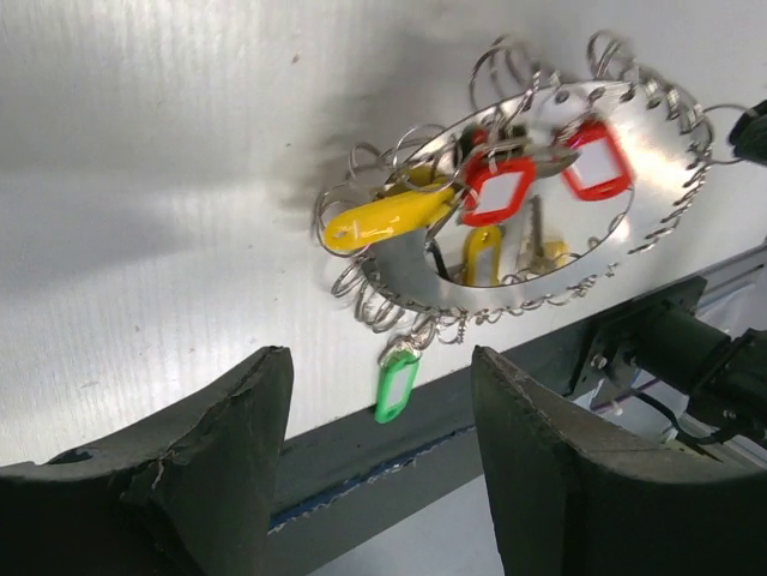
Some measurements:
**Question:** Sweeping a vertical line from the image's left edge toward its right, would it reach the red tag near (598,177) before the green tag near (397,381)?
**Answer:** no

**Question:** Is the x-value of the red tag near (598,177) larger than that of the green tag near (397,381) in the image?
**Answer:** yes

